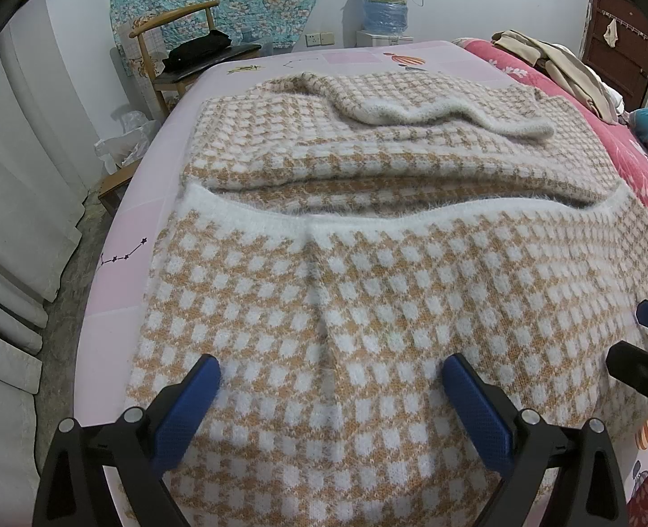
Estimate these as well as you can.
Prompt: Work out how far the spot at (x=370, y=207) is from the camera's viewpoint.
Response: Depth: 0.158 m.

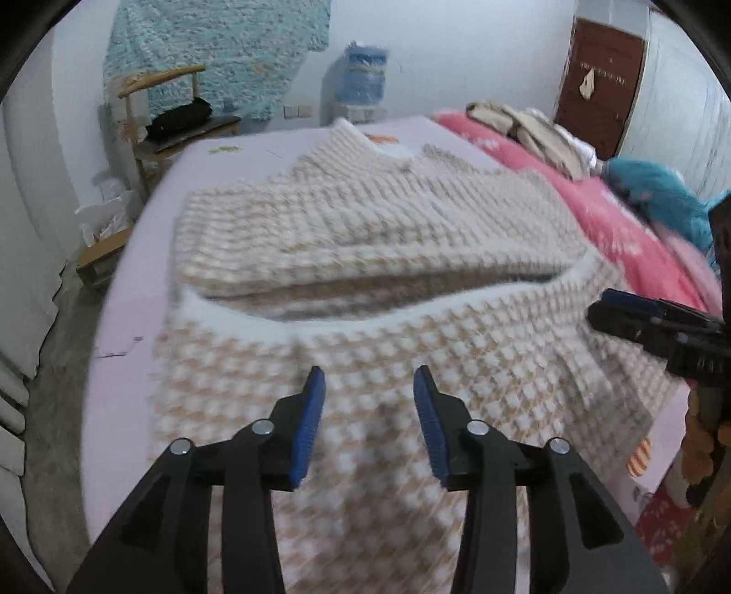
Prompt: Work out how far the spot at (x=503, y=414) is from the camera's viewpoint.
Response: Depth: 0.125 m.

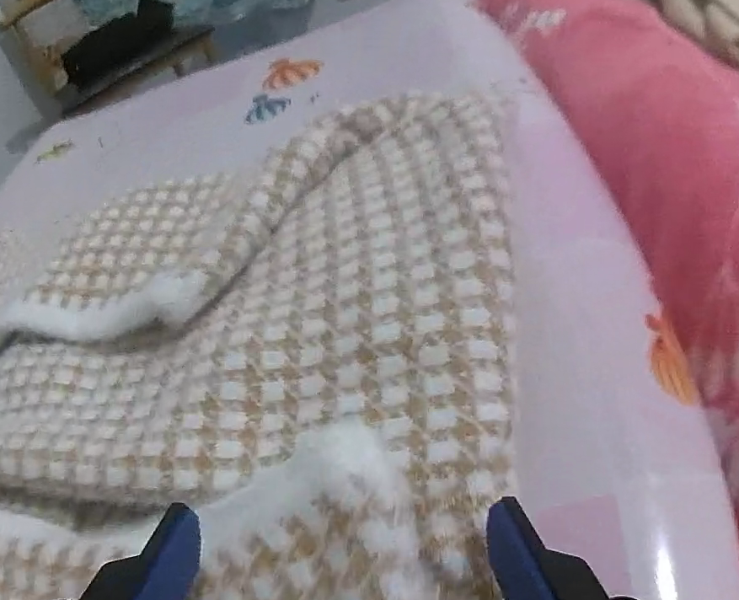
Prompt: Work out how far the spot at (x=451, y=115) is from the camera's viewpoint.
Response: Depth: 0.217 m.

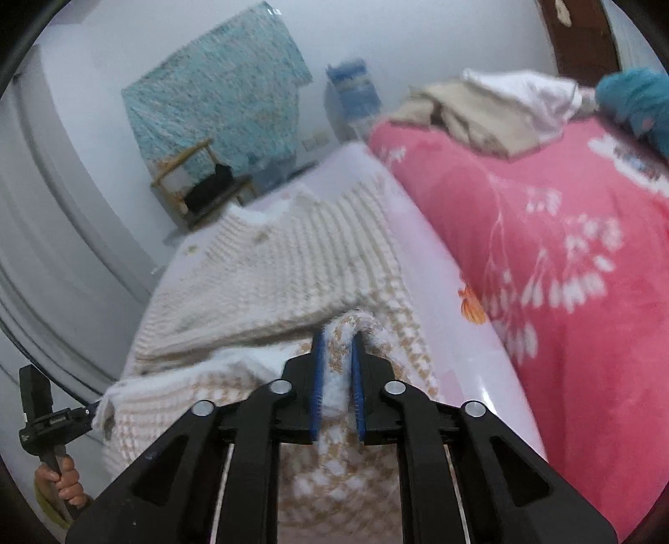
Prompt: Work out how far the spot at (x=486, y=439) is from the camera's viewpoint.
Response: Depth: 0.048 m.

